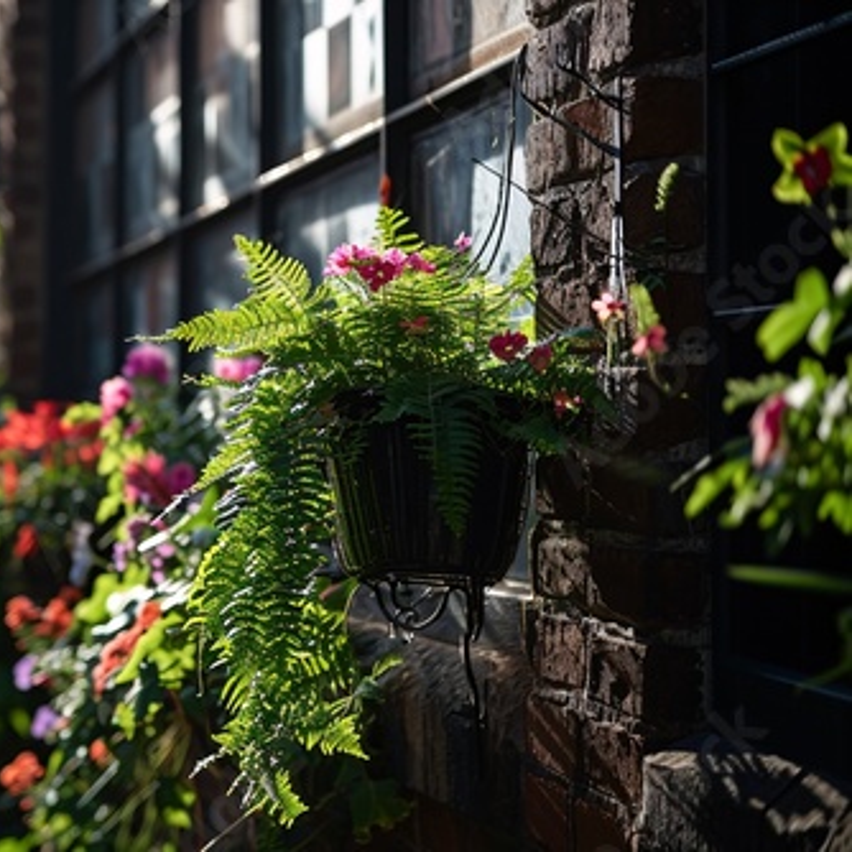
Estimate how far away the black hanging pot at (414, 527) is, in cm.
237.9
